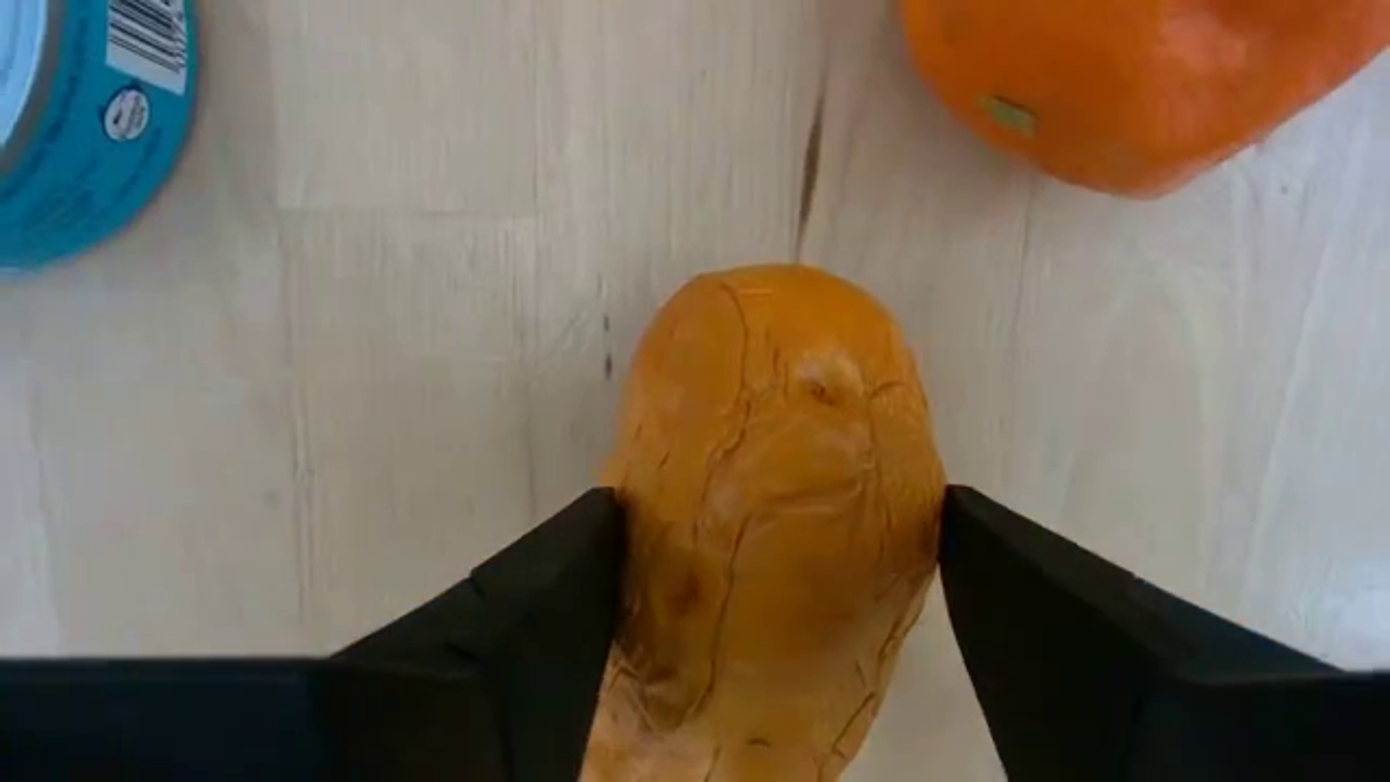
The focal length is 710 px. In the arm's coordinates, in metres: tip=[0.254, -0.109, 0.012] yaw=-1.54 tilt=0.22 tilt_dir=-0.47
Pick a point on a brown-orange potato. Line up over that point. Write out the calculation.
Brown-orange potato: at (774, 511)
Going straight down, the gripper lands at: (766, 521)
Gap right in the image ≈ -0.004 m
Gap up in the image ≈ 0.009 m
Image right, in the arm's axes = (cos(yaw), sin(yaw)) = (cos(-1.54), sin(-1.54)) = (0.031, -1.000)
Image up, in the arm's axes = (-sin(yaw), cos(yaw)) = (1.000, 0.031)
Move = gap right · image right + gap up · image up = -0.004 · (0.031, -1.000) + 0.009 · (1.000, 0.031) = (0.009, 0.004) m
Target = tip + move = (0.254, -0.109) + (0.009, 0.004) = (0.263, -0.105) m
Length of the move = √(0.009² + 0.004²) = 0.010 m
Lined up before the move (within 0.02 m)? 0.010 < 0.02, so yes
